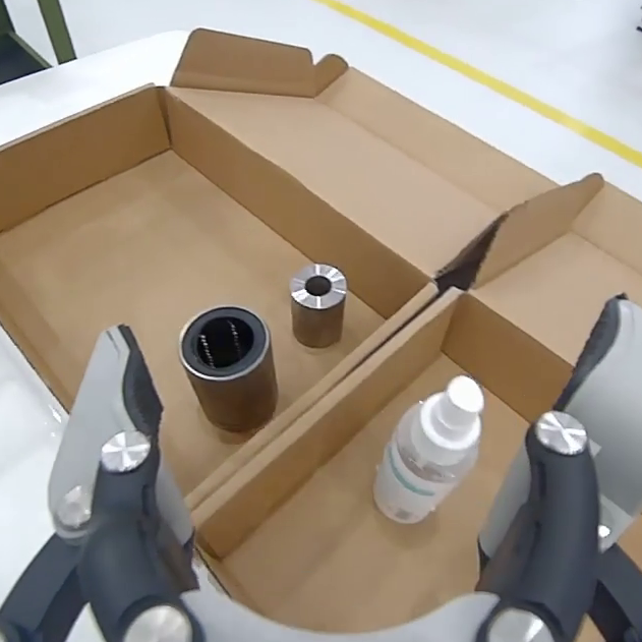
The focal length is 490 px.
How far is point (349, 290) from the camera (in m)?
0.389
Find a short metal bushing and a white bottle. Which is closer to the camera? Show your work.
Short metal bushing: pixel (236, 369), depth ≈ 26.8 cm
White bottle: pixel (430, 452), depth ≈ 20.8 cm
Compare the depths: 20.8 < 26.8
Closer: white bottle
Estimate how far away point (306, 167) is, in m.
0.389
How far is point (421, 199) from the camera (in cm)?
43.5
